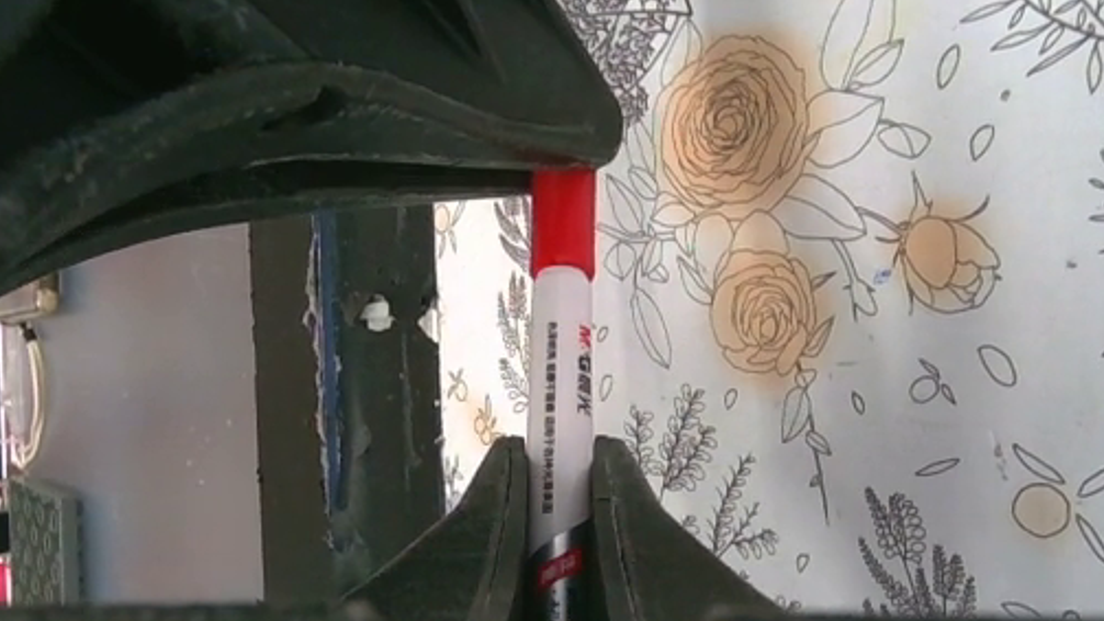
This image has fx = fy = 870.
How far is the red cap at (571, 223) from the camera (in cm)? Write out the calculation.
Actual size: about 1.0 cm
Opposite edges: (532, 223), (593, 223)
Size in the image = 593 - 532 = 61 px
Depth = focal length * actual size / size in the image = 870 * 1.0 / 61 = 14.3 cm
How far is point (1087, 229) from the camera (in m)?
0.140
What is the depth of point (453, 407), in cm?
25.9
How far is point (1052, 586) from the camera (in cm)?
14.5
